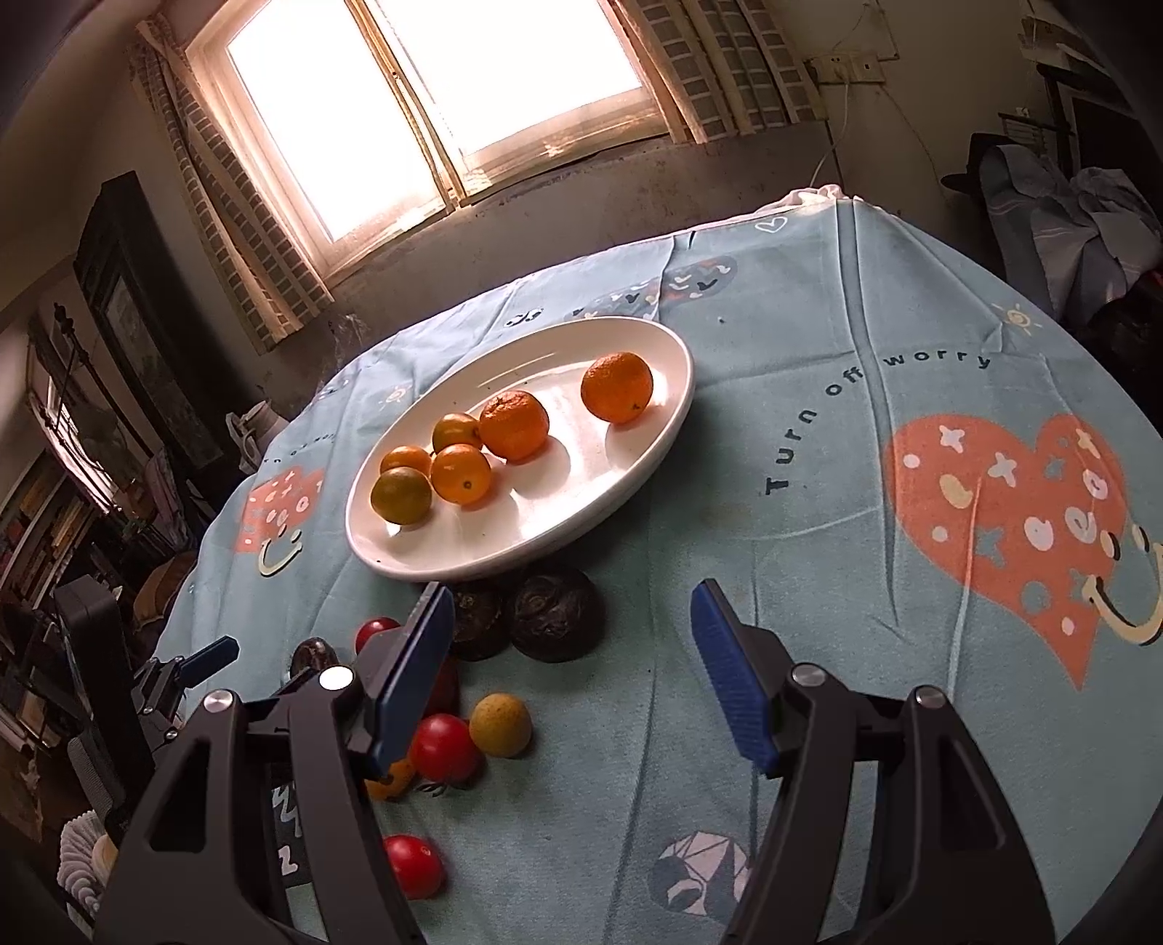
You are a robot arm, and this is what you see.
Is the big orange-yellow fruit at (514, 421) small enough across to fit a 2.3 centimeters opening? no
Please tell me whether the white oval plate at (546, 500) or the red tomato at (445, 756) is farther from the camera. the white oval plate
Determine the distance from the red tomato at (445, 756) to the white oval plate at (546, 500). approx. 15 centimeters
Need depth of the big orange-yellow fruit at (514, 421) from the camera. approx. 27 centimeters
